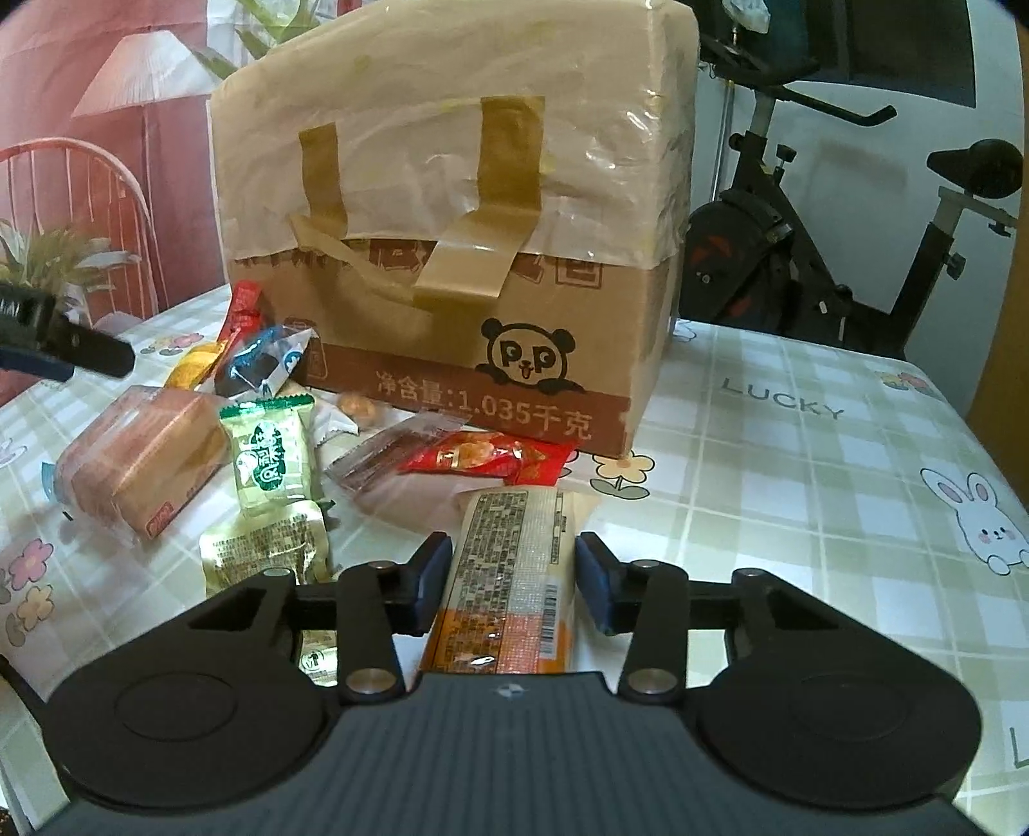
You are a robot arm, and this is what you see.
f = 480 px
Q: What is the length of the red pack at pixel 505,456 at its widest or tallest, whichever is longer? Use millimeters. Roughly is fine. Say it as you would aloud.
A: sixty-four millimetres
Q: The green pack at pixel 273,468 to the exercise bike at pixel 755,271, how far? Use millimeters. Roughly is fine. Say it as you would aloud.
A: one thousand two hundred forty-five millimetres
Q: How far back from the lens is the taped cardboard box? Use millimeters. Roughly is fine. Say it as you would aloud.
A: one hundred ninety-two millimetres
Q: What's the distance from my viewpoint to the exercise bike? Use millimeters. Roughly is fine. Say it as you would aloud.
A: one thousand ninety-seven millimetres
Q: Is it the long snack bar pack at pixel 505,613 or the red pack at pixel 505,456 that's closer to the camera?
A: the long snack bar pack
